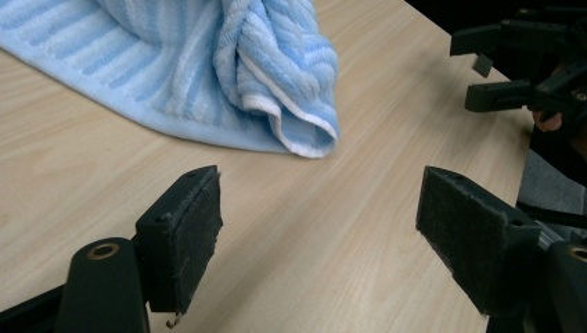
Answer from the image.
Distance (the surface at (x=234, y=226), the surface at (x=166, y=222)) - 107 mm
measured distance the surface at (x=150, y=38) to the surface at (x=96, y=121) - 70 mm
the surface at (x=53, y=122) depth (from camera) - 167 mm
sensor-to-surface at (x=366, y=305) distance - 171 mm
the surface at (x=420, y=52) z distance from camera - 351 mm
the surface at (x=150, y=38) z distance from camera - 205 mm
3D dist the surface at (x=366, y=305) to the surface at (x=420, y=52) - 299 mm
